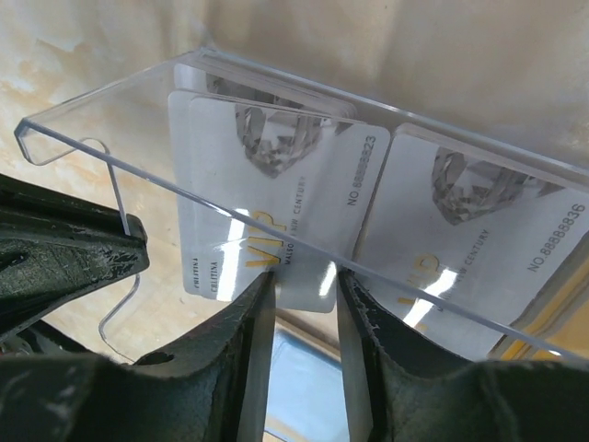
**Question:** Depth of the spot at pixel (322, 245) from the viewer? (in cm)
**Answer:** approx. 13.7 cm

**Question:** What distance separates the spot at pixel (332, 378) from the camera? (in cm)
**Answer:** approx. 20.2 cm

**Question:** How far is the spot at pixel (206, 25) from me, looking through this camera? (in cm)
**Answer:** approx. 12.4 cm

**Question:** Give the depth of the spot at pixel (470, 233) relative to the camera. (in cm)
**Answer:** approx. 11.2 cm

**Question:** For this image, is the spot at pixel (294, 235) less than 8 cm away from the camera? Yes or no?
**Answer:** no

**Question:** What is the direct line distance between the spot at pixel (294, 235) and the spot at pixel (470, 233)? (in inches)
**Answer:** approx. 2.2 in

